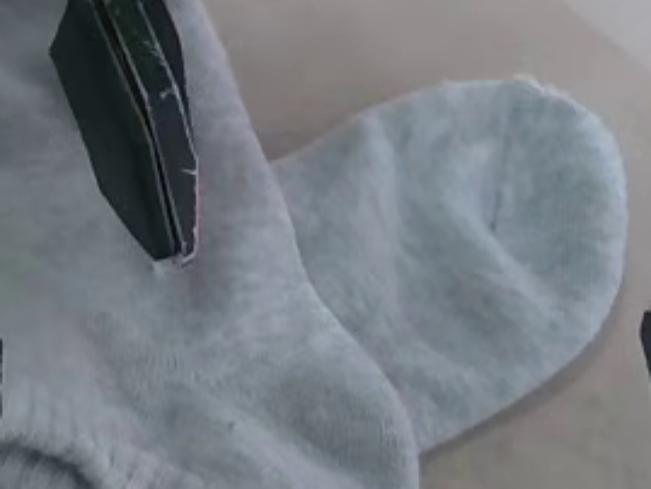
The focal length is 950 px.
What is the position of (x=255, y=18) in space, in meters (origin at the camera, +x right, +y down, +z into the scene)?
(-0.020, -0.062, 0.259)

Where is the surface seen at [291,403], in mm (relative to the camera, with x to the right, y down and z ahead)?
(-7, 31, 186)

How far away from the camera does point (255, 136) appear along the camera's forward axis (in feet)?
0.753

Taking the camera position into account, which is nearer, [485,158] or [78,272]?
[78,272]

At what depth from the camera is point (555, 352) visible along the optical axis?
0.211m

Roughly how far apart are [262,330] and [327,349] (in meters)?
0.014

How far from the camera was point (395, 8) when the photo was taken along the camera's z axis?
0.278 meters

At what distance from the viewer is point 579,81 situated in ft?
0.902

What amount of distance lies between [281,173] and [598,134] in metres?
0.087

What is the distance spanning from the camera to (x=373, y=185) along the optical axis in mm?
229

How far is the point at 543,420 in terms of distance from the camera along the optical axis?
20.0 cm

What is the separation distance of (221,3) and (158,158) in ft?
0.332

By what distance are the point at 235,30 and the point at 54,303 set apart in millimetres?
101

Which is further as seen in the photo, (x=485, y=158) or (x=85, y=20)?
(x=485, y=158)

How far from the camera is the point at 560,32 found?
29.0 centimetres

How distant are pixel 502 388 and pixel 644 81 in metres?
0.126

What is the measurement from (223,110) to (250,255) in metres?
0.042

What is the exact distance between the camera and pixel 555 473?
0.192 meters

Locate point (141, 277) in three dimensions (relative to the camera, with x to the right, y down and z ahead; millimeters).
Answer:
(-39, 7, 196)

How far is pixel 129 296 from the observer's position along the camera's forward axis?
0.193 metres
